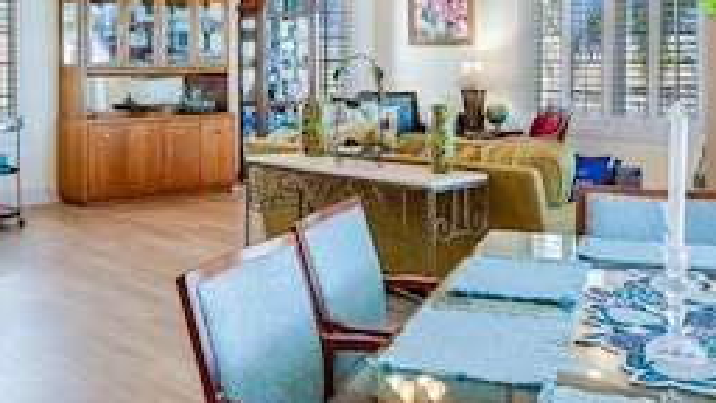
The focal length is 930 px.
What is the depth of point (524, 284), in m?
2.197
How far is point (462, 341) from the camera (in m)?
1.773
